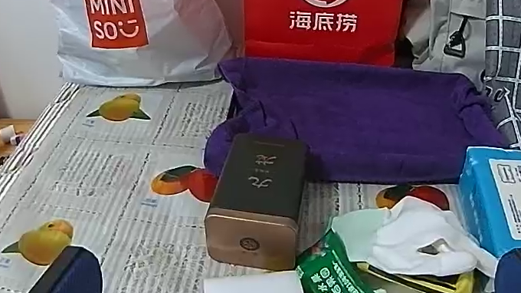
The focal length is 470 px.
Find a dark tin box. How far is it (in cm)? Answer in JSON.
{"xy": [257, 205], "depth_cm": 39.9}
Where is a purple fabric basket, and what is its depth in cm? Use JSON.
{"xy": [360, 120], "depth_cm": 61.9}
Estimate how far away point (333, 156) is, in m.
0.51
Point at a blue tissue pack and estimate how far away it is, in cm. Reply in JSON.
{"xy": [514, 209], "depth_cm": 41.6}
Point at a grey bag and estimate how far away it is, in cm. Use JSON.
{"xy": [445, 20], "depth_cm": 68.2}
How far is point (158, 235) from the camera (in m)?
0.44
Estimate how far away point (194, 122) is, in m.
0.60
